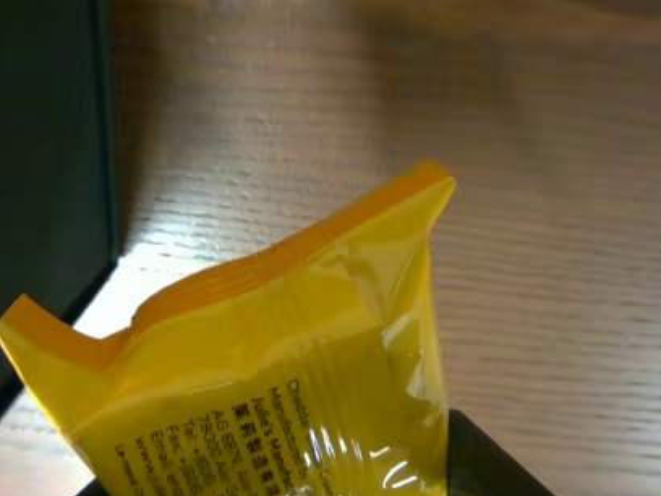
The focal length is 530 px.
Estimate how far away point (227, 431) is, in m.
0.064
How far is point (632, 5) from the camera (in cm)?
14.5
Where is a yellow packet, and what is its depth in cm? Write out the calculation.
Location: (250, 414)
Endpoints: (10, 357), (439, 357)
Span in pixels = 439 - 10 = 429 px
Real span ≈ 5.5 cm
Distance = focal length * real span / span in pixels = 530 * 5.5 / 429 = 6.8 cm
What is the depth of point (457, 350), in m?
0.189
